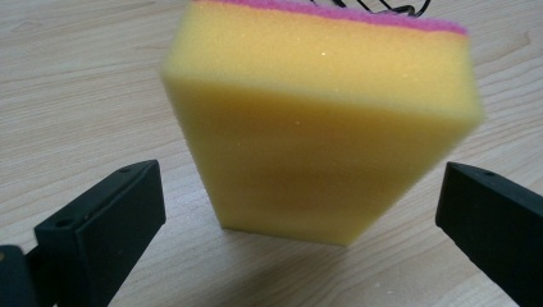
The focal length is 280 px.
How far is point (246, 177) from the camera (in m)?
0.094
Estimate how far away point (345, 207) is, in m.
0.104
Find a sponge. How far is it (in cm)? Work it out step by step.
Location: (320, 122)
Opposite edges: (173, 105), (460, 141)
Apparent span = √((460 - 173)² + (141 - 105)²) = 289 px
Actual span ≈ 6.7 cm
Distance = focal length × actual span / apparent span = 280 × 6.7 / 289 = 6.5 cm
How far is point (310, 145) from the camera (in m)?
0.073
